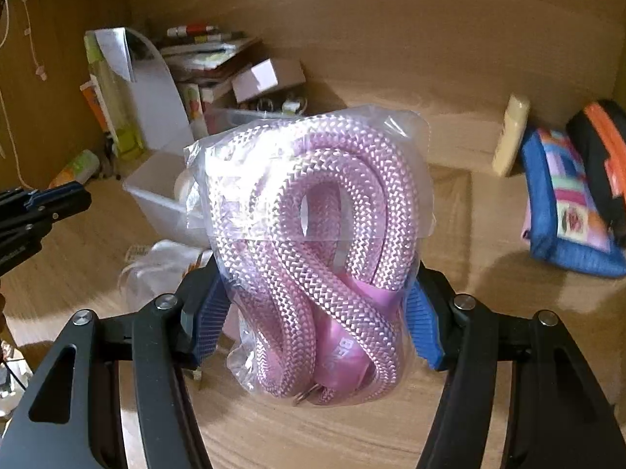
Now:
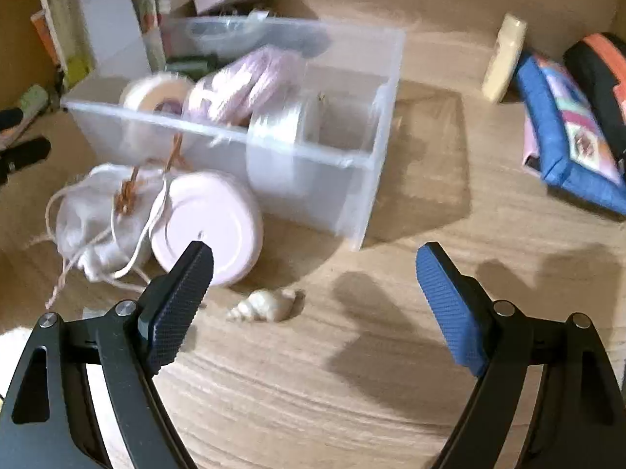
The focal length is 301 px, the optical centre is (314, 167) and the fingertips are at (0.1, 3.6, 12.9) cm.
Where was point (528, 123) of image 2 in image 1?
[528, 199]
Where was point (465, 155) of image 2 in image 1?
[469, 232]
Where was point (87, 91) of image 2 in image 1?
[144, 180]
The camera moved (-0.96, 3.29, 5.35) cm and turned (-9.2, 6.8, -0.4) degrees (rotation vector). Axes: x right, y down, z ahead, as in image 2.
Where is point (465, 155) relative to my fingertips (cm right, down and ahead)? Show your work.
Same point in image 1: (469, 232)
Lens distortion: too large to triangulate
Depth by eye ~ 23.9 cm
Right of the camera ~ 13.3 cm
Down from the camera ~ -1.1 cm
Offset = (right, down, depth) - fingertips = (13.3, -1.1, 23.9) - (0.1, 3.6, 12.9) = (13.2, -4.7, 11.0) cm
Between the fingers? no
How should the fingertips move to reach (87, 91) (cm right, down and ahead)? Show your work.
Same point in image 1: (144, 180)
Lens distortion: too large to triangulate
Depth by eye ~ 20.5 cm
Right of the camera ~ -20.2 cm
Down from the camera ~ -6.8 cm
Offset = (right, down, depth) - fingertips = (-20.2, -6.8, 20.5) - (0.1, 3.6, 12.9) = (-20.3, -10.4, 7.6) cm
Between the fingers? no
